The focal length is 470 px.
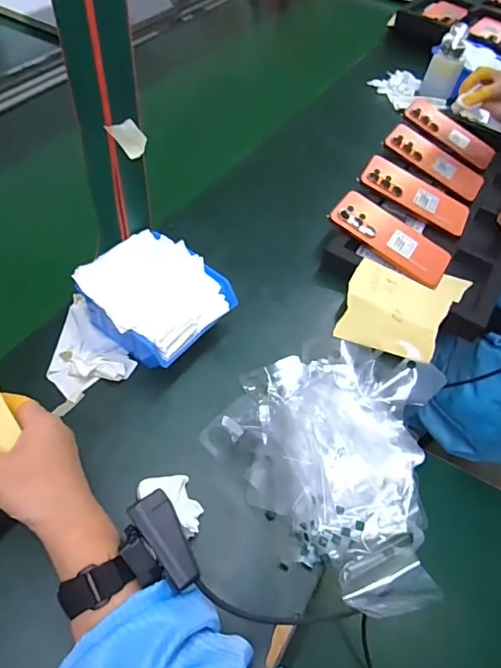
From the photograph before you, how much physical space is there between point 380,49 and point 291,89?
0.69 metres

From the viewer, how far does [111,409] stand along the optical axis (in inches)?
19.48

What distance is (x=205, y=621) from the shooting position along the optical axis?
32.9 centimetres

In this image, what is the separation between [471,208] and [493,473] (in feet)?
3.33

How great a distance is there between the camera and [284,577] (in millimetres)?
418

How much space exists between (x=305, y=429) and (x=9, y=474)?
0.789ft

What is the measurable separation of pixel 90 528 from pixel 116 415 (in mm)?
160

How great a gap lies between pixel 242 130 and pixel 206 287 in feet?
5.13

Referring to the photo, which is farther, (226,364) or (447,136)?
(447,136)

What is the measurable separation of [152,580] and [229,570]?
10.4cm

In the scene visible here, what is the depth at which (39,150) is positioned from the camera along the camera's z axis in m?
0.82

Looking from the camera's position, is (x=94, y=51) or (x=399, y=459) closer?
(x=94, y=51)

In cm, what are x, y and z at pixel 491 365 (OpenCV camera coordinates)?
(38.5, 5.0, 75.9)

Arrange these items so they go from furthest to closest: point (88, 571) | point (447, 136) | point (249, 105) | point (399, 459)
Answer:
1. point (249, 105)
2. point (447, 136)
3. point (399, 459)
4. point (88, 571)

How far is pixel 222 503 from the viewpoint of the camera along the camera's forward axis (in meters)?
0.44

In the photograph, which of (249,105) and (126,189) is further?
(249,105)

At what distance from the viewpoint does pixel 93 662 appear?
0.984 ft

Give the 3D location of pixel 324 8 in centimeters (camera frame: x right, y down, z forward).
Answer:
(24.7, -108.3, 157.6)

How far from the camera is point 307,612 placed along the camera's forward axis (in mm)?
401

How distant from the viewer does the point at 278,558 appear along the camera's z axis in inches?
16.79

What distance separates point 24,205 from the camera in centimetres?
82.2

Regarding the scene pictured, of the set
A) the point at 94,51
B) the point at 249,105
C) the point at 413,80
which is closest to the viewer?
the point at 94,51

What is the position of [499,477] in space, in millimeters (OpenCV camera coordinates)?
(749, 434, 1428)
